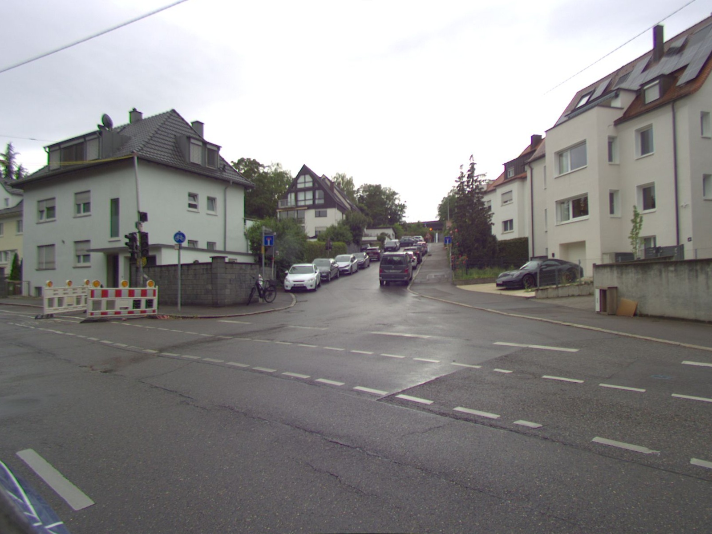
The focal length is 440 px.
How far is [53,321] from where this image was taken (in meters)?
15.3

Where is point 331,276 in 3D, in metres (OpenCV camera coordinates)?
(-1.70, 0.62, 31.00)

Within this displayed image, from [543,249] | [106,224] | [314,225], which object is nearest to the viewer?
[106,224]

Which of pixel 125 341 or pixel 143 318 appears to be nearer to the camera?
pixel 125 341

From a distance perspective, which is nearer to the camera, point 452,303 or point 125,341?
point 125,341

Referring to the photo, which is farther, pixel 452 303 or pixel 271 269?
pixel 271 269

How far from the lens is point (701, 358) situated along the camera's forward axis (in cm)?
664

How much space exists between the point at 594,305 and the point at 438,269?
76.2ft

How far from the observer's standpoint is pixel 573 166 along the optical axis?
28667mm

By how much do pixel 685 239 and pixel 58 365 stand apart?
25.1m

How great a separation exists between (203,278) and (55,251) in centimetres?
1694

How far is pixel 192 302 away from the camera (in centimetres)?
1836

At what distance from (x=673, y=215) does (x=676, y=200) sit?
0.76 metres

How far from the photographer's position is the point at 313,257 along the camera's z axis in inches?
1378

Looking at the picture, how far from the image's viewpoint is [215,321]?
1421cm

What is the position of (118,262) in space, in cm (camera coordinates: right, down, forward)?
(-1254, -24, 2389)

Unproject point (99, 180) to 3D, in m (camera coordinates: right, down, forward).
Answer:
(-15.02, -4.91, 26.53)

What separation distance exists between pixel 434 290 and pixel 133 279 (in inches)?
602

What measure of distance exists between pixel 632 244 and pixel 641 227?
3.26 m

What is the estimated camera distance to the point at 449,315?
1370 centimetres

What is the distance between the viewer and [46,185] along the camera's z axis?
1164 inches

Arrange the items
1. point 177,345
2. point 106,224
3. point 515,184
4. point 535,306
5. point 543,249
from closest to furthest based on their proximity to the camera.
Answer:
point 177,345 < point 535,306 < point 106,224 < point 543,249 < point 515,184

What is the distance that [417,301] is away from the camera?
19.5 m
